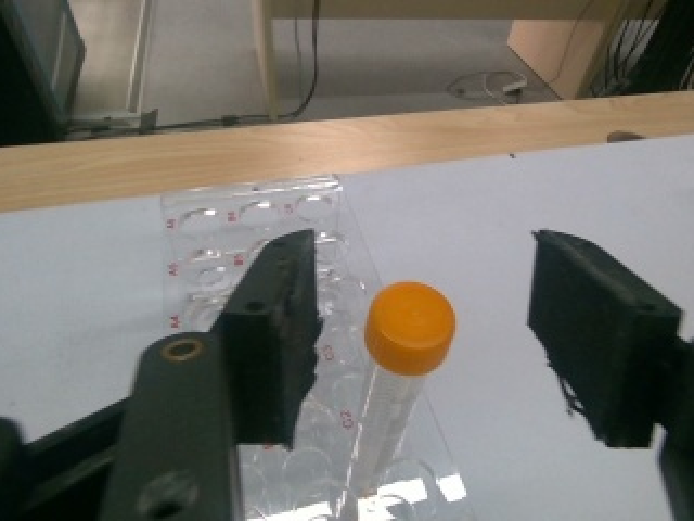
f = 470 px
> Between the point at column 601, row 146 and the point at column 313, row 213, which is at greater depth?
the point at column 601, row 146
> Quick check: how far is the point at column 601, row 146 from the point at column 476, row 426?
28.2 centimeters
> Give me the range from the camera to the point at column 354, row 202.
31.5 centimeters
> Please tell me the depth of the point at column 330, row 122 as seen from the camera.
41.3 centimeters
